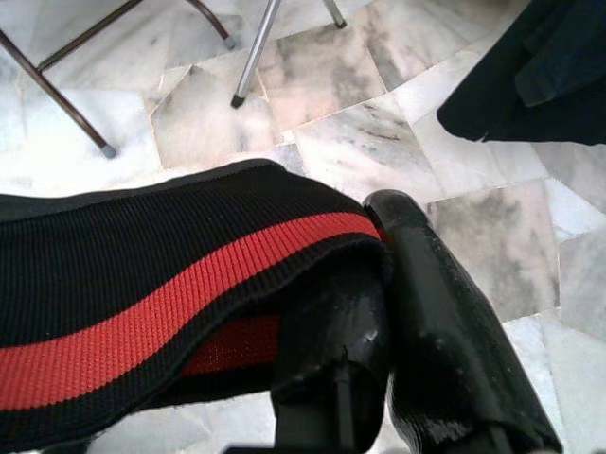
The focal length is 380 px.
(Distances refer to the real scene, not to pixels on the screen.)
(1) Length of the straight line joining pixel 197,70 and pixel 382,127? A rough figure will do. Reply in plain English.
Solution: The distance is about 53 centimeters.
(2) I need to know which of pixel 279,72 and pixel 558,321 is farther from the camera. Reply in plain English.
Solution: Pixel 279,72, by depth.
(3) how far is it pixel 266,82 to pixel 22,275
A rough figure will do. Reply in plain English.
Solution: I'd say 106 centimeters.
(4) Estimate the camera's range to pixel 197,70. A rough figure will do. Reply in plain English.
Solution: 105 centimeters, roughly.
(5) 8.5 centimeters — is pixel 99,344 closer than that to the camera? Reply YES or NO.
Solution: YES.
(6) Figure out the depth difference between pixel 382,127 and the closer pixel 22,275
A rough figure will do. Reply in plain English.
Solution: 96 centimeters behind.
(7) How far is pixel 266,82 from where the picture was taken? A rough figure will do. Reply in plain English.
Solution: 106 centimeters from the camera.
